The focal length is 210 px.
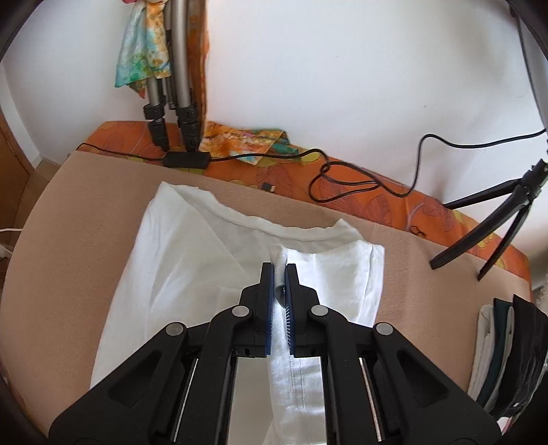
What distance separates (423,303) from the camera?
0.180 m

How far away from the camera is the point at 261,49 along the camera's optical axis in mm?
173

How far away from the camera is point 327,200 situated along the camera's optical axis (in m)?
0.237

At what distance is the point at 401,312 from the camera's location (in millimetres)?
174

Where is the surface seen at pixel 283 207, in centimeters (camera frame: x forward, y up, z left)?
(22.5, 0.8, -0.9)

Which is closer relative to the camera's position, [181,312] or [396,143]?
[181,312]

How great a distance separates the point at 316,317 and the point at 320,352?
0.014 m

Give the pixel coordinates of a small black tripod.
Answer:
(493, 223)

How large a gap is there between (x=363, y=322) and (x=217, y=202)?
0.186 meters

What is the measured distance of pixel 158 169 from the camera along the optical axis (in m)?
0.242

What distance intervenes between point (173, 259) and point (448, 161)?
34.5cm

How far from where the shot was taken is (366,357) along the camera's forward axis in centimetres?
6.0

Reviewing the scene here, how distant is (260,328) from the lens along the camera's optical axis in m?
0.070

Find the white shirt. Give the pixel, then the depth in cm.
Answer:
(192,267), 17.6 cm

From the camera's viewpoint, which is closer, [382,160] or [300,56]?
[300,56]

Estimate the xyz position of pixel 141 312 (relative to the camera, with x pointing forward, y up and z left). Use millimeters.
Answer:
(146, -86, 119)

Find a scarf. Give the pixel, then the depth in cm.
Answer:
(156, 60), 13.5 cm

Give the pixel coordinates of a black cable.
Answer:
(342, 178)

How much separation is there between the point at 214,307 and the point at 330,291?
102 mm

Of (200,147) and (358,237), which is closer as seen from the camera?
(358,237)

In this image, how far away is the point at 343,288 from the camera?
0.176 metres
